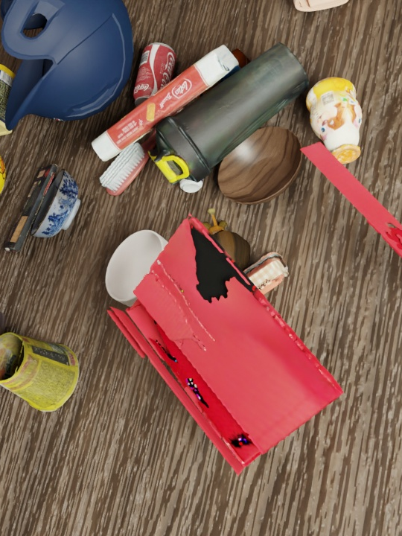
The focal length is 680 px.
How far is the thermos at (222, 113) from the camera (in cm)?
89.6
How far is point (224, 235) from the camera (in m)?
0.859
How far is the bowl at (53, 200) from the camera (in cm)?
105.2
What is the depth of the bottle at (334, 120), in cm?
85.6
